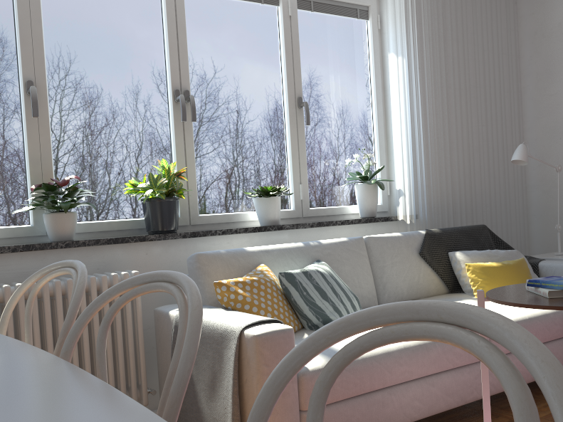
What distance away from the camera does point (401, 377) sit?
2.51m

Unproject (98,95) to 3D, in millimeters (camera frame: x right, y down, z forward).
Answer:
(-942, -598, 3311)

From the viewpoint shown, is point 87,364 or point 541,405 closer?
point 87,364

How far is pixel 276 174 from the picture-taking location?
12.7 ft

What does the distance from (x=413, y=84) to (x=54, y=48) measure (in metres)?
2.16

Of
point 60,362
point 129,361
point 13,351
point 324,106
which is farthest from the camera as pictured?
point 324,106

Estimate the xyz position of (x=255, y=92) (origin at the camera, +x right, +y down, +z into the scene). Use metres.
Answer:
(-0.15, -0.71, 3.82)

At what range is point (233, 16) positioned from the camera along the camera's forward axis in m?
3.76

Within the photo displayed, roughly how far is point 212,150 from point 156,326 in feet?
3.76

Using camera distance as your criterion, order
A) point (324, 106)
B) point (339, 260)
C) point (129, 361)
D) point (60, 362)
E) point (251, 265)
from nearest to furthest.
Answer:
point (60, 362) < point (129, 361) < point (251, 265) < point (339, 260) < point (324, 106)

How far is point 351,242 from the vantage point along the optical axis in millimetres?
3445

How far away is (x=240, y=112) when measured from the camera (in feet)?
12.3

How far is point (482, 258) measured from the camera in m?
3.67

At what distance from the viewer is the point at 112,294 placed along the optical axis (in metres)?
1.18

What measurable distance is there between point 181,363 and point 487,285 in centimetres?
280

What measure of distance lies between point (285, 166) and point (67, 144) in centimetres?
130

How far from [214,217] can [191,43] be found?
0.99 metres

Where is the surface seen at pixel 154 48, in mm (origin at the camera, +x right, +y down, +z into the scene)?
(-691, -881, 3484)

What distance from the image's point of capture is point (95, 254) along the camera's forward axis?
302 centimetres

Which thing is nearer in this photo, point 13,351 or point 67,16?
point 13,351

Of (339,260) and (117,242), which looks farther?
(339,260)

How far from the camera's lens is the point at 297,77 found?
12.9ft

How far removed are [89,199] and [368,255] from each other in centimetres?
152
